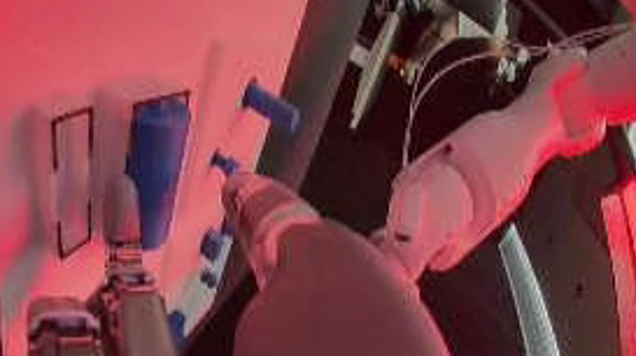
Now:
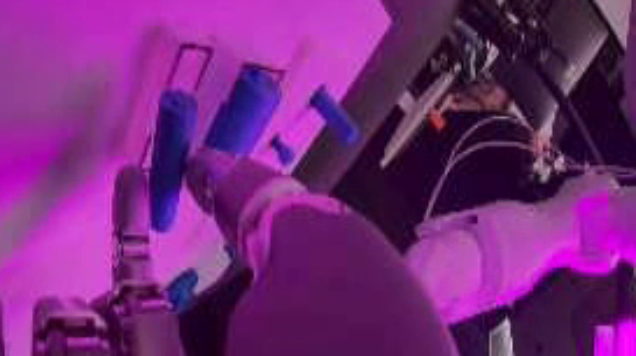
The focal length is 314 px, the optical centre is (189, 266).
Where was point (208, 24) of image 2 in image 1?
[89, 81]
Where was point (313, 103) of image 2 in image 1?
[247, 104]
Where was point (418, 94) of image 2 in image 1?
[370, 43]
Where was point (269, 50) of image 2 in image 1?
[174, 73]
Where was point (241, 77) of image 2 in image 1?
[136, 121]
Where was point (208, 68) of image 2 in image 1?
[96, 128]
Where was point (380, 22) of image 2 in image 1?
out of view
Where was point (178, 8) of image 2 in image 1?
[47, 82]
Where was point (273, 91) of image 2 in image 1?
[183, 116]
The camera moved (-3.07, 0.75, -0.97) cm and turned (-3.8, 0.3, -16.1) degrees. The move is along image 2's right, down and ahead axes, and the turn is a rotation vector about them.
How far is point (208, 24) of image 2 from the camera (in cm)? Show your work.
In image 1: (89, 81)
Lens distortion: too large to triangulate
Depth by eye ≈ 12.3 cm
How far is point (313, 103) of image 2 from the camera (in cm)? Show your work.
In image 1: (247, 104)
Lens distortion: too large to triangulate
Depth by eye ≈ 23.2 cm
